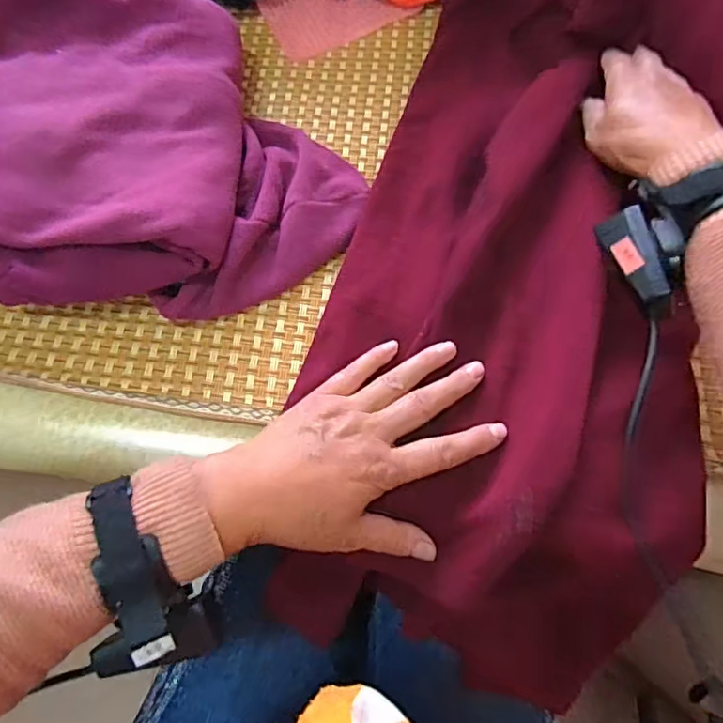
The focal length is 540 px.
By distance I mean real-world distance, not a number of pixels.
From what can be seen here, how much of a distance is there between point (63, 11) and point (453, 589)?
53.1cm

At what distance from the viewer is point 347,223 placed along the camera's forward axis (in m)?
0.440

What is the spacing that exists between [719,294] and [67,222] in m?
0.407

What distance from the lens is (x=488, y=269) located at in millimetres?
402

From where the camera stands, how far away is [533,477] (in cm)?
36.4

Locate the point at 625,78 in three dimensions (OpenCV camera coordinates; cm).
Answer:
(19.9, -21.9, 42.3)

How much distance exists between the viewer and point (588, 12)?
46.7cm

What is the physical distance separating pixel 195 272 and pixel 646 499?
333 millimetres

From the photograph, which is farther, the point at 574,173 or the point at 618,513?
the point at 574,173

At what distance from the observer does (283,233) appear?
42.0 centimetres

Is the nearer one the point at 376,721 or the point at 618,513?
the point at 376,721

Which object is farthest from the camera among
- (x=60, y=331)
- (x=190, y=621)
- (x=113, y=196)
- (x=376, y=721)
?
(x=60, y=331)

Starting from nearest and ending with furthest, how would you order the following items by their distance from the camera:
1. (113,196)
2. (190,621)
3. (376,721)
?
1. (376,721)
2. (190,621)
3. (113,196)

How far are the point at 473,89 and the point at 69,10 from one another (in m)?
0.359

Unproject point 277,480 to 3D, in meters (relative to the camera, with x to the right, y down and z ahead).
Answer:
(-0.053, 0.070, 0.331)

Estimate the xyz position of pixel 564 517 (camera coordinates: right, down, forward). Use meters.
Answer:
(0.121, 0.093, 0.361)

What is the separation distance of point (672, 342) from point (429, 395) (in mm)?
156

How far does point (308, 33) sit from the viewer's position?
0.529 m

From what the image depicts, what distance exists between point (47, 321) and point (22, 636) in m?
0.238

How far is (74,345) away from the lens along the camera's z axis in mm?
401

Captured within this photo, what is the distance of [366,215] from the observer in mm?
440

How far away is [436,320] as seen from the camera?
1.323 feet

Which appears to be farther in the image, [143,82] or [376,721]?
[143,82]
